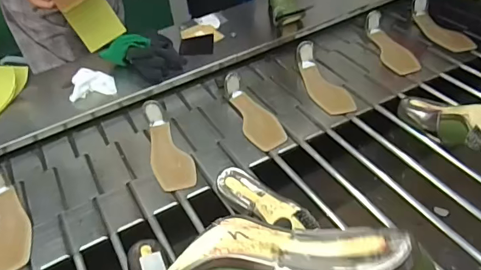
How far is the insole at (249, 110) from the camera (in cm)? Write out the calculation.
Opposite edges: (225, 77), (284, 144)
Physical size ≈ 18.6 cm
Apparent size = √((284 - 225)² + (144 - 77)²) = 89 px
Focal length ≈ 420 px
Distance from the camera = focal length · physical size / apparent size = 420 · 18.6 / 89 = 87.8 cm
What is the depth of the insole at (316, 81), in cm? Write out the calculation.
Opposite edges: (299, 43), (352, 113)
Physical size ≈ 19.5 cm
Apparent size = √((352 - 299)² + (113 - 43)²) = 88 px
Distance from the camera = focal length · physical size / apparent size = 420 · 19.5 / 88 = 93.1 cm
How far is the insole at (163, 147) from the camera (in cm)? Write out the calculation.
Opposite edges: (144, 103), (187, 189)
Physical size ≈ 18.8 cm
Apparent size = √((187 - 144)² + (189 - 103)²) = 96 px
Distance from the camera = focal length · physical size / apparent size = 420 · 18.8 / 96 = 82.2 cm
